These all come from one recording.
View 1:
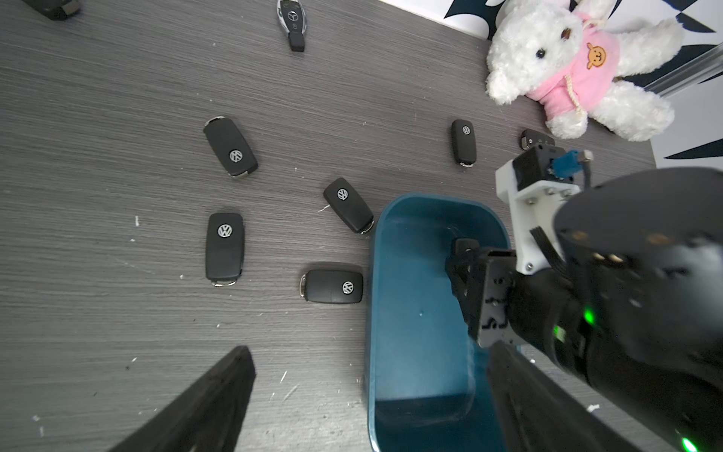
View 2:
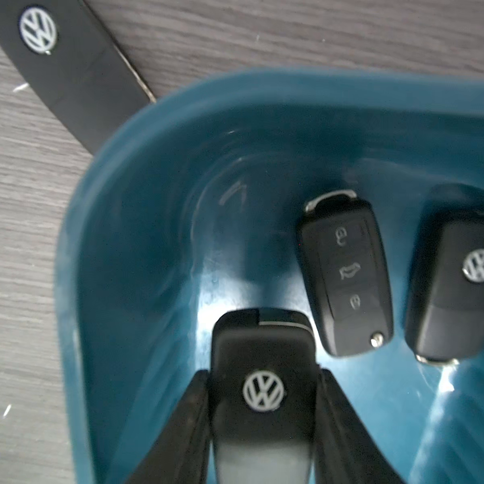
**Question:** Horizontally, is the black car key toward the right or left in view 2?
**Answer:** right

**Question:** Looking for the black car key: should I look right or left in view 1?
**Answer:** left

